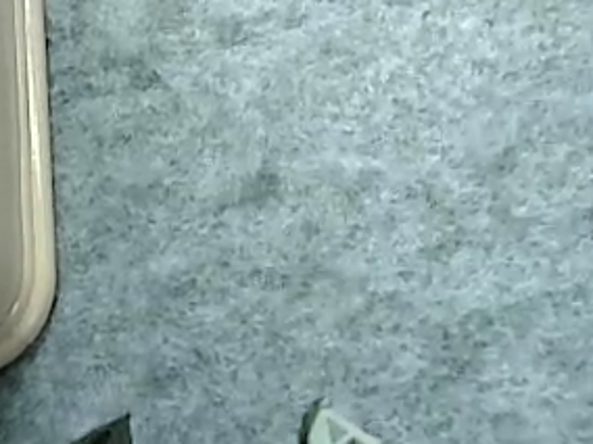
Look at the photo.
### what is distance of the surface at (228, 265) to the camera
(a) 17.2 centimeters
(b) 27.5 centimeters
(a) 17.2 centimeters

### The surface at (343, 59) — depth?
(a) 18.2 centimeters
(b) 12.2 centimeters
(a) 18.2 centimeters

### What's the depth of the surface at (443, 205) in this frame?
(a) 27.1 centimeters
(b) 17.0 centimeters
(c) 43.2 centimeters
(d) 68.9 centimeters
(b) 17.0 centimeters

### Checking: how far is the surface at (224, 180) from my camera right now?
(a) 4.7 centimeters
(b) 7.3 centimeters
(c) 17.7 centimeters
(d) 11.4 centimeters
(c) 17.7 centimeters

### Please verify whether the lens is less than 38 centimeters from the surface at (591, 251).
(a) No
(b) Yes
(b) Yes

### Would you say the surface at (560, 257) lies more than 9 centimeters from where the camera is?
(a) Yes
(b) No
(a) Yes

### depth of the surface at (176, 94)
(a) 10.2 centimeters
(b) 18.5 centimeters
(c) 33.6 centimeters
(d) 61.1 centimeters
(b) 18.5 centimeters

